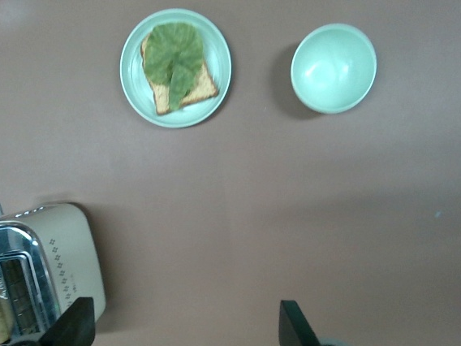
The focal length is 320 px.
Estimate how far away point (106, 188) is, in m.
0.621
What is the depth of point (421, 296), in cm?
61.1
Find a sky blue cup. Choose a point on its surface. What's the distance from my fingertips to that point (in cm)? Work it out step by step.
Where the fingertips would meet: at (187, 317), depth ≈ 16.4 cm
Sky blue cup: at (333, 65), depth ≈ 54.5 cm
Ahead = object depth − fingertip depth = 54.5 − 16.4 = 38.1 cm
Right of the fingertips ≈ 23.0 cm
Down from the fingertips ≈ -29.4 cm
Distance = √(ahead² + right² + down²) = √(38.1² + 23.0² + (-29.4)²) = 53.3 cm
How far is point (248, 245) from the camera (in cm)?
61.9
